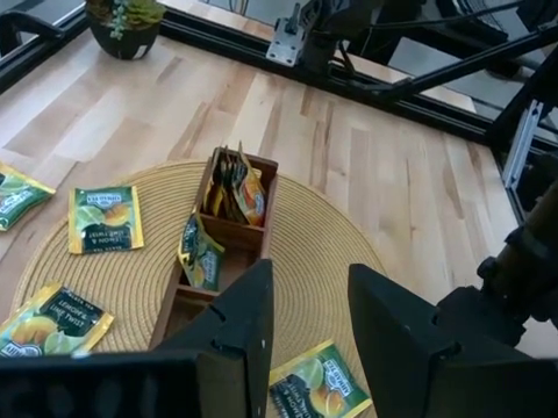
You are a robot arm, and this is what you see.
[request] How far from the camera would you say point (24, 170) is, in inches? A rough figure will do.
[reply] 15 inches.
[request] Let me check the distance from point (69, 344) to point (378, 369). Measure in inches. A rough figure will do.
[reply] 11 inches.
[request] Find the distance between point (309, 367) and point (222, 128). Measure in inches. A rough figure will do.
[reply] 13 inches.
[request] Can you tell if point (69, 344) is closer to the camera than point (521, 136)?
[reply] Yes.
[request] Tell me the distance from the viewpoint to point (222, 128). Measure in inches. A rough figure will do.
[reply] 21 inches.
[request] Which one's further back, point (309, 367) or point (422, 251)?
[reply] Point (422, 251).
